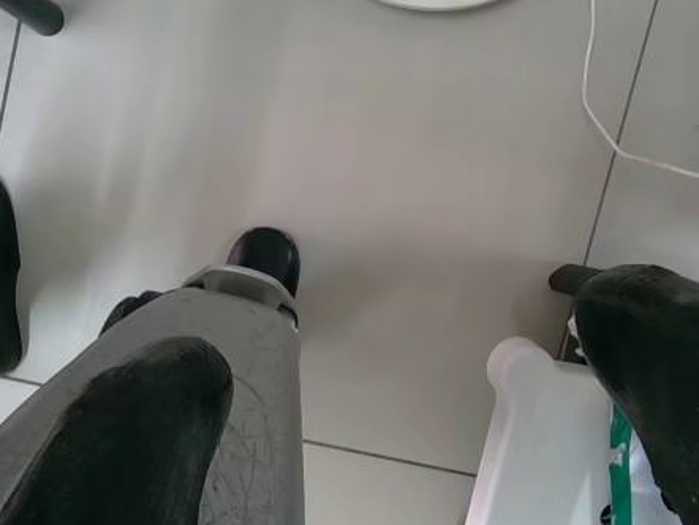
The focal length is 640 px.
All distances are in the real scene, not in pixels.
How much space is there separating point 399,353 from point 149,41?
0.373 meters

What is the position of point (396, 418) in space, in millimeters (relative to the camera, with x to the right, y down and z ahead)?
(46, 153, 628)

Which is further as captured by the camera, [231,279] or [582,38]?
[582,38]

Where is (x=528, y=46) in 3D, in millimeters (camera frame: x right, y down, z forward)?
(172, -207, 615)

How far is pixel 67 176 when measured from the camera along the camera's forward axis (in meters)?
0.593

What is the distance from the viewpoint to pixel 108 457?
0.217ft

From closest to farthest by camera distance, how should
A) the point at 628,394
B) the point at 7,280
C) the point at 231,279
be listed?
the point at 628,394 → the point at 231,279 → the point at 7,280

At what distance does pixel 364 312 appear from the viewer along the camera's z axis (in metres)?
0.621

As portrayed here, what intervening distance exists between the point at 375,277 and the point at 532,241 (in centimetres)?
15.7

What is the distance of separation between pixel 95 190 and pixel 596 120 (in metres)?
0.484

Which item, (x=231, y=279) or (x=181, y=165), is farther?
(x=181, y=165)

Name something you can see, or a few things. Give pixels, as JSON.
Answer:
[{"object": "thin cable", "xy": [585, 105]}]

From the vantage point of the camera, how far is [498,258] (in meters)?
0.623

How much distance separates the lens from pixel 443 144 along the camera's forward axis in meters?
0.615

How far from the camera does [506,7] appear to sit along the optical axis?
23.88 inches

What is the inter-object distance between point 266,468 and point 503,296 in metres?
0.521

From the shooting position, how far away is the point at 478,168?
2.027ft

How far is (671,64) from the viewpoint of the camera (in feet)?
2.070
